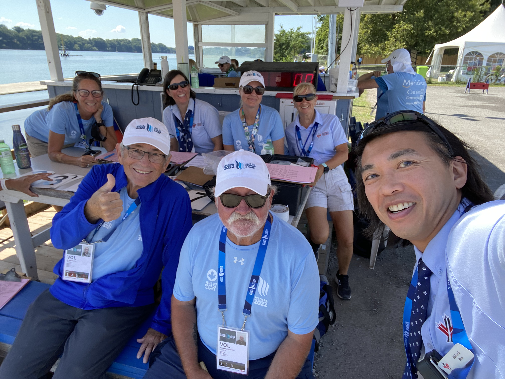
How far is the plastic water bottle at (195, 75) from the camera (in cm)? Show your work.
Endpoints: (193, 65), (195, 88)
Actual span ~ 35.0 cm
Apparent span = sqrt((195 - 193)**2 + (88 - 65)**2) = 23 px
Focal length ~ 310 px
Depth = focal length * actual span / apparent span = 310 * 35.0 / 23 = 471.7 cm
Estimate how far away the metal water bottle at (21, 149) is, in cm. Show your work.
Endpoints: (15, 124), (25, 168)
Actual span ~ 40.1 cm
Apparent span = sqrt((25 - 15)**2 + (168 - 124)**2) = 45 px
Depth = focal length * actual span / apparent span = 310 * 40.1 / 45 = 276.2 cm
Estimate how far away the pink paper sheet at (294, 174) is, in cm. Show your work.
Endpoints: (267, 169), (315, 175)
Actual span ~ 36.1 cm
Apparent span = sqrt((315 - 267)**2 + (175 - 169)**2) = 48 px
Depth = focal length * actual span / apparent span = 310 * 36.1 / 48 = 233.1 cm
